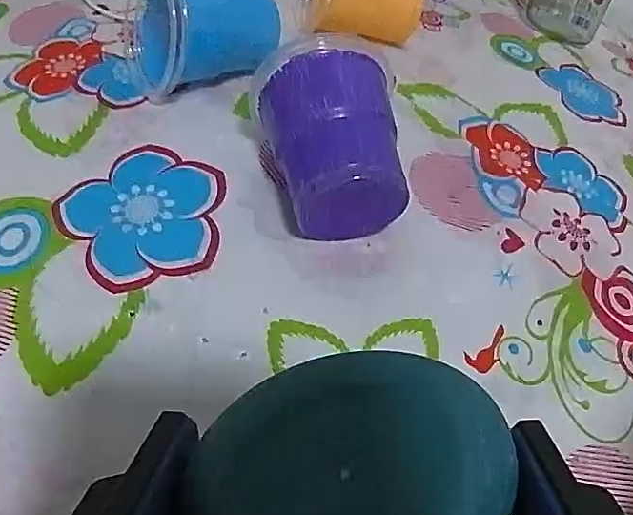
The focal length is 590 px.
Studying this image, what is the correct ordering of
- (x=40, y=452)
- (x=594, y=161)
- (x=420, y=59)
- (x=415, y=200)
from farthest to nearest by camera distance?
(x=420, y=59), (x=594, y=161), (x=415, y=200), (x=40, y=452)

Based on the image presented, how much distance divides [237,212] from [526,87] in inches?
10.91

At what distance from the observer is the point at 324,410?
0.109m

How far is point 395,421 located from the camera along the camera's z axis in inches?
4.12

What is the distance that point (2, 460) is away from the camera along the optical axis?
7.53 inches

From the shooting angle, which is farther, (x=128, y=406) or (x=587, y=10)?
(x=587, y=10)

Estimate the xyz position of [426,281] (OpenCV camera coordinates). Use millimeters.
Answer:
(54, 12, 284)

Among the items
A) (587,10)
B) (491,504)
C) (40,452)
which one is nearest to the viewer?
(491,504)

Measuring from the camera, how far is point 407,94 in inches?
15.46

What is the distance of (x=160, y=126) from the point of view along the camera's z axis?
327 millimetres

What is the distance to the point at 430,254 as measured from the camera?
29.6 centimetres

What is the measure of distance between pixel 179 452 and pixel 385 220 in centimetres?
19.8

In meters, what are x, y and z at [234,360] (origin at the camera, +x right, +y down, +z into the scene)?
(-0.034, 0.043, 0.239)

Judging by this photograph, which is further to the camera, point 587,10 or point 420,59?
point 587,10

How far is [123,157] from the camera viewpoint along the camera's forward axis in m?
0.306

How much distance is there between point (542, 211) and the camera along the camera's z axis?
0.334 meters

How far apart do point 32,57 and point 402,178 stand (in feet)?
0.894

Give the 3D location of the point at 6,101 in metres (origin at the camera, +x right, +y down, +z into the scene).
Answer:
(-0.194, -0.098, 0.321)

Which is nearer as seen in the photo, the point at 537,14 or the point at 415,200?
the point at 415,200

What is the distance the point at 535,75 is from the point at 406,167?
20.3cm

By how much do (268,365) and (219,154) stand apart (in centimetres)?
13.4

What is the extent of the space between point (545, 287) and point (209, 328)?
0.176 m

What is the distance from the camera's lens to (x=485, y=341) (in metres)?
0.266
